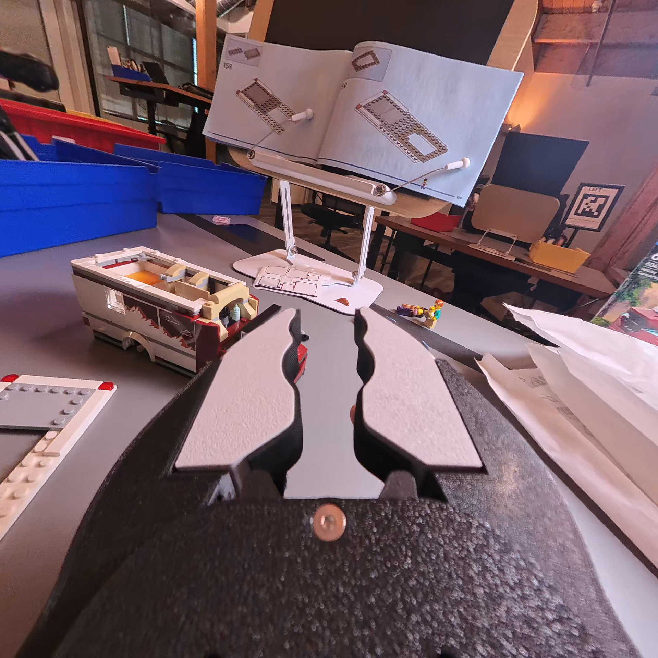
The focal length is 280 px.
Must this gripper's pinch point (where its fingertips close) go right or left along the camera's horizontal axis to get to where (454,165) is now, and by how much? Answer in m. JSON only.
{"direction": "right", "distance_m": 0.128}

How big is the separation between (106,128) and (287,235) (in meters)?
0.593

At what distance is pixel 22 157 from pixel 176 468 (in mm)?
539

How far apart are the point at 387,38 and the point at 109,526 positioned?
1.473 feet

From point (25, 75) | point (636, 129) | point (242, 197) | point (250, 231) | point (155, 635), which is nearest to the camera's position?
point (155, 635)

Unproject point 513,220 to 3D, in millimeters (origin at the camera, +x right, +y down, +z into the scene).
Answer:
(923, -543, 1378)

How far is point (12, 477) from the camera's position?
0.140m

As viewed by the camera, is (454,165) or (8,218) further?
(8,218)

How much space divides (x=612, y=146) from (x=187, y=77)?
6970 millimetres

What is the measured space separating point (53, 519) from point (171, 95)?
3.744 m

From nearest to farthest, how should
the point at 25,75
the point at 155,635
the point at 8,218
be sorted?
1. the point at 155,635
2. the point at 8,218
3. the point at 25,75

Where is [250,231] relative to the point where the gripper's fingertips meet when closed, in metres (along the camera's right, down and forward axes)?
(-0.181, -0.219, 0.497)

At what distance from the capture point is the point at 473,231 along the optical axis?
1806mm

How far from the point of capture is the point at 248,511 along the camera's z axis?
51 millimetres

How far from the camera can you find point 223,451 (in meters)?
0.065

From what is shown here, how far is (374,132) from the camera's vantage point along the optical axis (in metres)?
0.303

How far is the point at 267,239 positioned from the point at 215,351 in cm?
45.6

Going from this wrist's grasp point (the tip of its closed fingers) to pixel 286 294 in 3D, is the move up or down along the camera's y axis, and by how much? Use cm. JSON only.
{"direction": "up", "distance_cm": 4.2}

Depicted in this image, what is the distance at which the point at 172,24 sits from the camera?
4.489m

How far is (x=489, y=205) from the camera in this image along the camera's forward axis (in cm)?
140.9

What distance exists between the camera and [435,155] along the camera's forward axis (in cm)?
29.1

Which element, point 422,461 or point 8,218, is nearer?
point 422,461

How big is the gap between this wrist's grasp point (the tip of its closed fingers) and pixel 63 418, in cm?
17.4

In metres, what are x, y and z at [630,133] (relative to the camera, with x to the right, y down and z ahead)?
(4.215, -2.736, 3.856)

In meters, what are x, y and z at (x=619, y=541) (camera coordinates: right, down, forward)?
(0.195, 0.142, 0.185)

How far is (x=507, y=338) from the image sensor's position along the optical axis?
43.9 cm

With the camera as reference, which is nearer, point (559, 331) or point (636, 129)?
point (559, 331)
